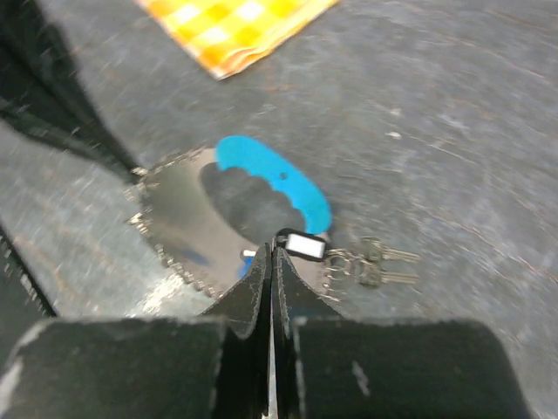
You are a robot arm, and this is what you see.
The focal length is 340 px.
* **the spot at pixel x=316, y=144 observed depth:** 0.332 metres
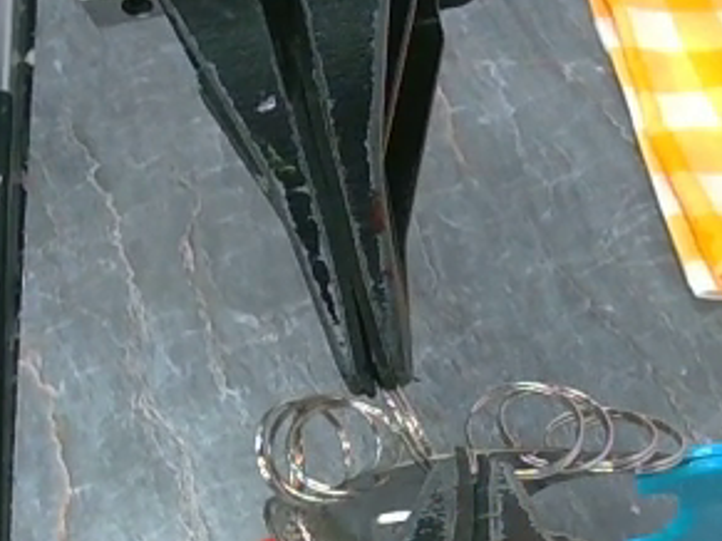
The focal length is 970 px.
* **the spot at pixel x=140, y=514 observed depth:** 0.343 metres
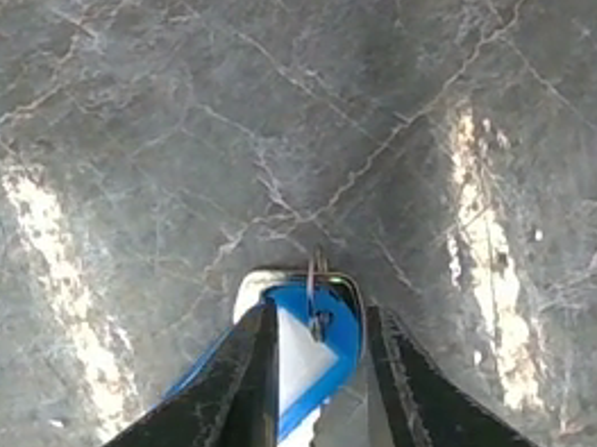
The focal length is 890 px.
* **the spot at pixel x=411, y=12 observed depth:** 0.155 metres
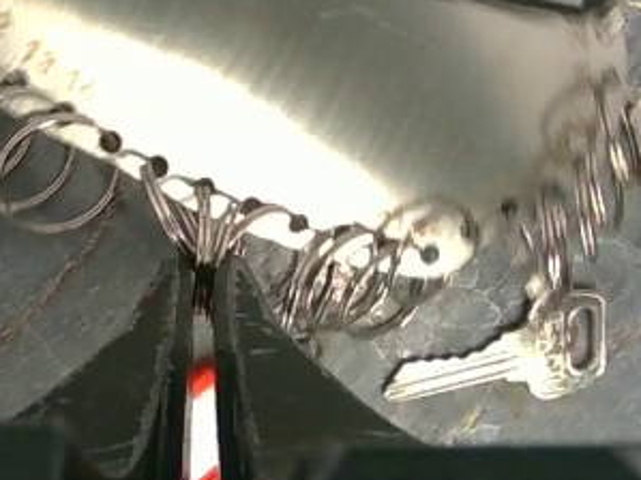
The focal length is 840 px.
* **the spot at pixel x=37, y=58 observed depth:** 0.138 metres
